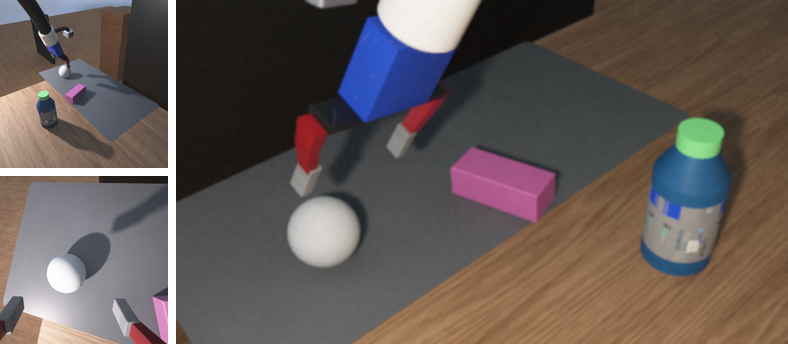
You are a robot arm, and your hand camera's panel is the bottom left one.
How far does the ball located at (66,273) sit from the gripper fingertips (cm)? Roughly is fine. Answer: Around 5 centimeters
